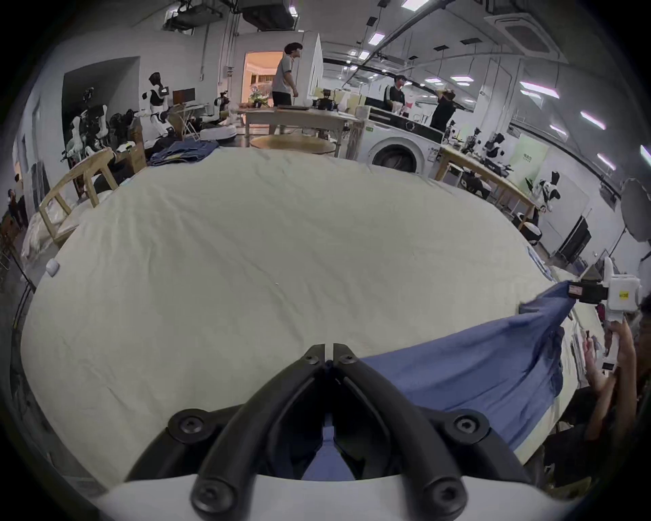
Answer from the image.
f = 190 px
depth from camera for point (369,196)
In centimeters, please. 53.4 cm
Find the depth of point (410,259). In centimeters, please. 36.3 cm
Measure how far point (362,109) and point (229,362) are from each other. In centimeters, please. 148.8 cm
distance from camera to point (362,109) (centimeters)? 104.1 cm
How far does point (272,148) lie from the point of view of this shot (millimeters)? 1244 mm
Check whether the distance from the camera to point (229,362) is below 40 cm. yes
